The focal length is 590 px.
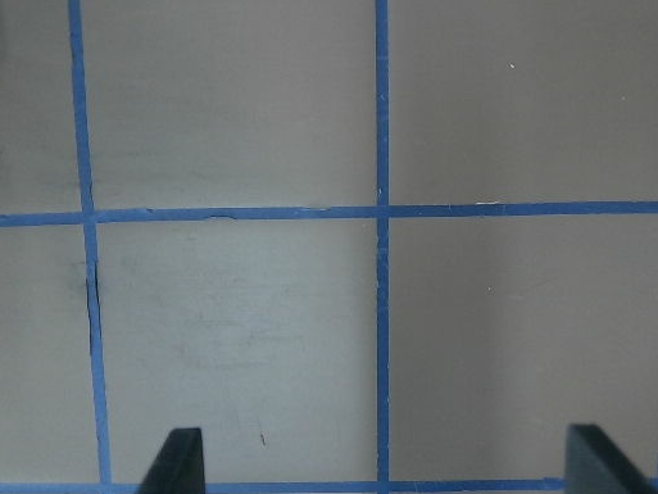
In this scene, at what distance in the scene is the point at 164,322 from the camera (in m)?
0.503

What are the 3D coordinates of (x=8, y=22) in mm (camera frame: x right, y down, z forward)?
(-255, -178, 466)

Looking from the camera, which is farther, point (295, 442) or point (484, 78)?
point (295, 442)

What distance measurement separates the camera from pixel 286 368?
0.506m

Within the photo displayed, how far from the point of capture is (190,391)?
512mm

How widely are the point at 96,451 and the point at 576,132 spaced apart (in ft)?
1.585

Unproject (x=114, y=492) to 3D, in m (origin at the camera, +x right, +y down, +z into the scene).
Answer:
(-0.187, 0.214, 0.528)

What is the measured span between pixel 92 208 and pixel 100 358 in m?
0.128

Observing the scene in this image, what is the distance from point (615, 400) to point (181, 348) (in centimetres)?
36.9

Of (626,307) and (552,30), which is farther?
(626,307)

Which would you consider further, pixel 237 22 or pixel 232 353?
pixel 232 353

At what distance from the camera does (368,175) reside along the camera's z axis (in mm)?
479

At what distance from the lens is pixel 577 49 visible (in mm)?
458

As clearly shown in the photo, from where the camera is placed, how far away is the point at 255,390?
510 mm

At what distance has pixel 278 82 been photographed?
468mm

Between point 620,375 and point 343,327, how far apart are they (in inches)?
9.31

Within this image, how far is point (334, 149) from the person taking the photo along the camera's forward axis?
1.561ft

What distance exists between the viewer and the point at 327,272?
49.2 centimetres

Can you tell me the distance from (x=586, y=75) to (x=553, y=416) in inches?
11.17

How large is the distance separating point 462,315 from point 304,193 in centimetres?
16.5

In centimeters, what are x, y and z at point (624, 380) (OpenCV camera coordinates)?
(24.8, 11.2, 50.0)
